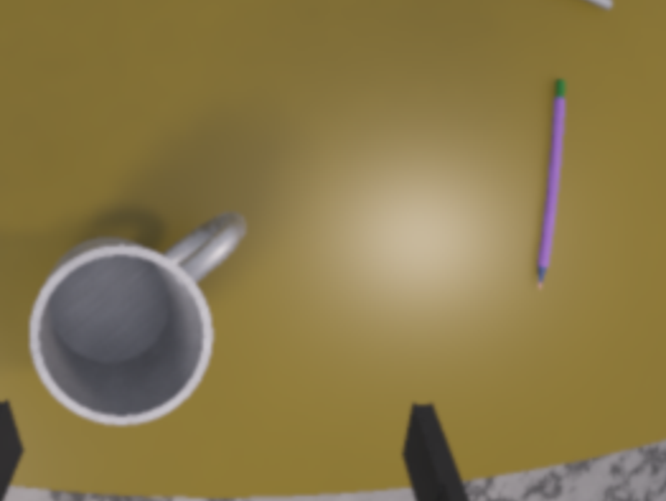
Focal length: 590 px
Is the distance from the camera to the pen located at (x=552, y=179) smaller than the distance from the camera to the surface at (x=260, y=199)?

No

Is the distance from the camera to the surface at (x=339, y=497) smaller than the distance from the camera to the surface at (x=258, y=311)?

No

Is the distance from the camera to the mug located at (x=128, y=324) smaller than the distance from the camera to the surface at (x=308, y=286)?

Yes

Is the distance from the camera to the surface at (x=555, y=29) smaller than the distance from the camera to the surface at (x=52, y=217)?

No

Checking: how far is the surface at (x=514, y=250) from my camera right now? Answer in m.

0.382

The pen located at (x=552, y=179) and the mug located at (x=128, y=324): distance? Answer in m.

0.285

